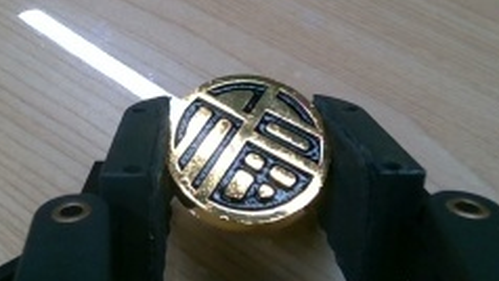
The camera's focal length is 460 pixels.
Any idea how wide the round gold knob is (inches)?

1.1 inches.

What's the camera depth reading for the round gold knob (inches)?

3.1 inches.

